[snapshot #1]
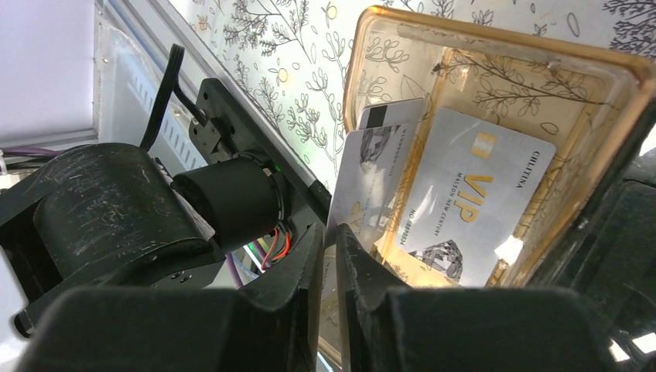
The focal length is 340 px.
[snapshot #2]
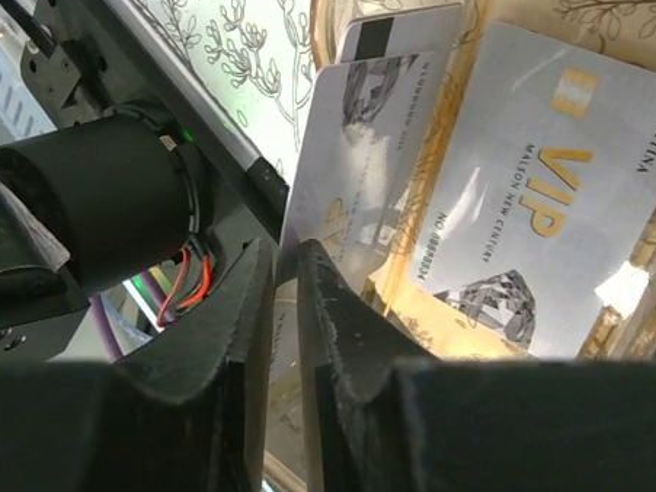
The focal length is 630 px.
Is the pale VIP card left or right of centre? right
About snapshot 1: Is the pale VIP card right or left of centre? right
